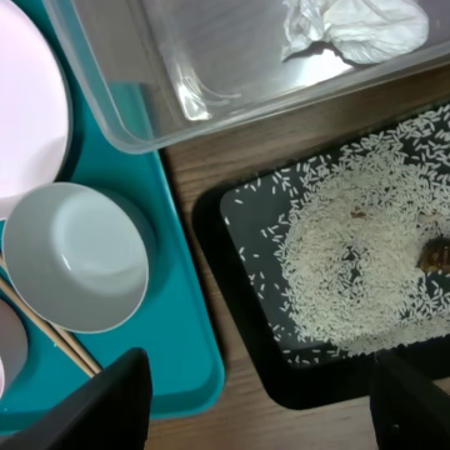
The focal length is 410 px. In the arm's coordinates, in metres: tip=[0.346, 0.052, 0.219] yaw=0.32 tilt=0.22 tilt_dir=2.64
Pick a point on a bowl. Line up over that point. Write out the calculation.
Bowl: pixel (78, 245)
Spot straight below the gripper: (304, 192)
Error right in the image ≈ -0.192 m
Error up in the image ≈ -0.054 m
Image right, in the arm's axes = (cos(yaw), sin(yaw)) = (cos(0.32), sin(0.32)) = (0.949, 0.315)
Image up, in the arm's axes = (-sin(yaw), cos(yaw)) = (-0.315, 0.949)
Move = error right × image right + error up × image up = -0.192 × (0.949, 0.315) + (-0.054) × (-0.315, 0.949) = (-0.165, -0.112) m
Goal = tip + move = (0.346, 0.052) + (-0.165, -0.112) = (0.181, -0.060) m
Length of the move = √((-0.165)² + (-0.112)²) = 0.199 m
Lined up before moving (within 0.02 m)? 0.199 ≥ 0.02, so no
